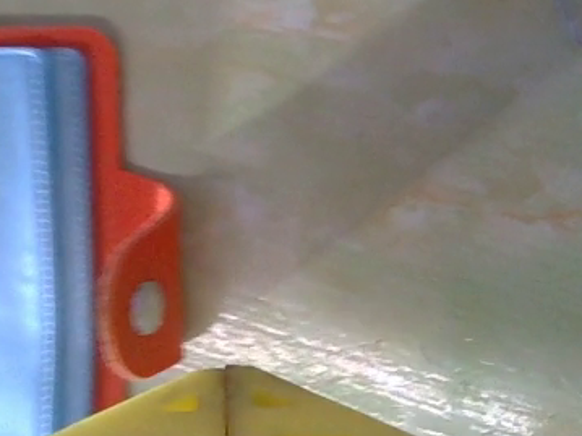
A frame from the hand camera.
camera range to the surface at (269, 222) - 12.9 cm
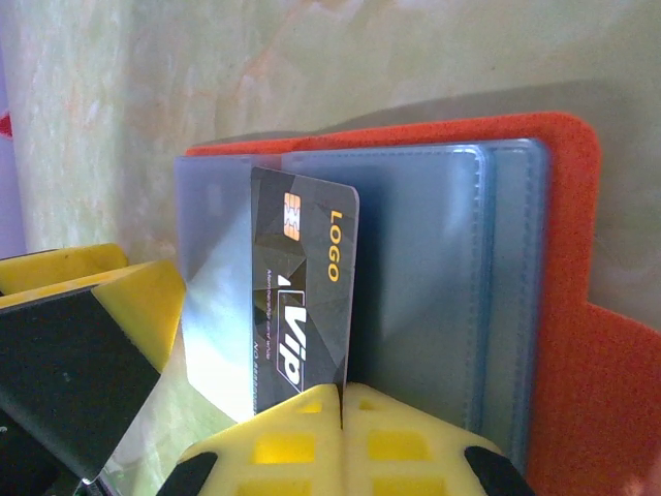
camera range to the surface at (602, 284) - 6.8 cm
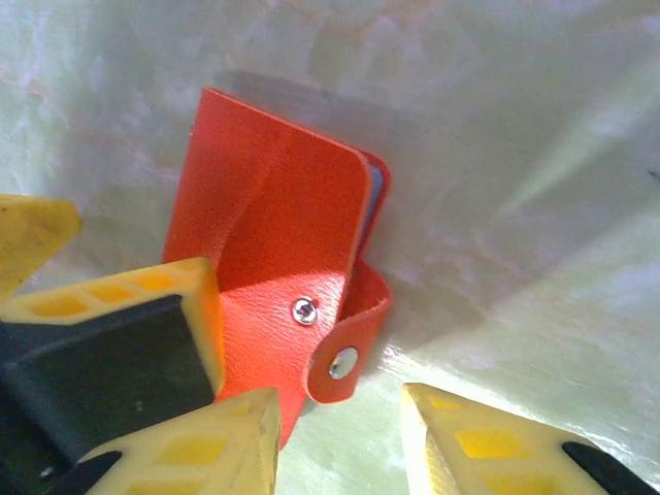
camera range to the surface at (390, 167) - 11.6 cm
